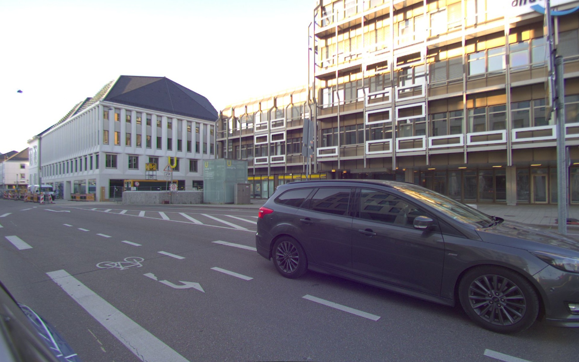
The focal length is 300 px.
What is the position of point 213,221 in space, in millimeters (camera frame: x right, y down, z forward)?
(-2963, 1655, 12367)

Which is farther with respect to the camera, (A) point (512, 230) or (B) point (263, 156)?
(B) point (263, 156)

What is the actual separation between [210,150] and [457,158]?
4081 cm

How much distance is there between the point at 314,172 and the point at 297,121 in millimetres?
6218

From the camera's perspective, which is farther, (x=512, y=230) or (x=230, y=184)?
(x=230, y=184)

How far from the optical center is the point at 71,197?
4942 centimetres

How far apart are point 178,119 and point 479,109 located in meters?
41.6

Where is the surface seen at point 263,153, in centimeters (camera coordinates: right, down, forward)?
(-278, -337, 3882)

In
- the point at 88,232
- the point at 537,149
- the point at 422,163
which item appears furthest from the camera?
the point at 422,163

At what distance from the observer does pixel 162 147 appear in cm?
4696

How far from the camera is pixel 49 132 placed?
197 feet

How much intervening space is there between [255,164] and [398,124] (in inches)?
704

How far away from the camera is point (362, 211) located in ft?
12.8

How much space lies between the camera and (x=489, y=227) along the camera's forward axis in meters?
3.06

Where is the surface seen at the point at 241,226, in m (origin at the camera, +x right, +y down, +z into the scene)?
(-1.52, 1.57, 10.47)

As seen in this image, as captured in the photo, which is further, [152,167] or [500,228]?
[152,167]

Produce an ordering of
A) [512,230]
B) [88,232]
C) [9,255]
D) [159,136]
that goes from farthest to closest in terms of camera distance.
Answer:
[159,136]
[88,232]
[9,255]
[512,230]

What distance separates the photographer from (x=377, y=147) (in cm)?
2621

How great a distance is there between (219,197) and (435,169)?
21.2 meters

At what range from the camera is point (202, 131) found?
5239 cm

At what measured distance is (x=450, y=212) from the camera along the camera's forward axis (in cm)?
334

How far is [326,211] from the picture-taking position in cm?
415

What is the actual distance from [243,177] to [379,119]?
1342 cm
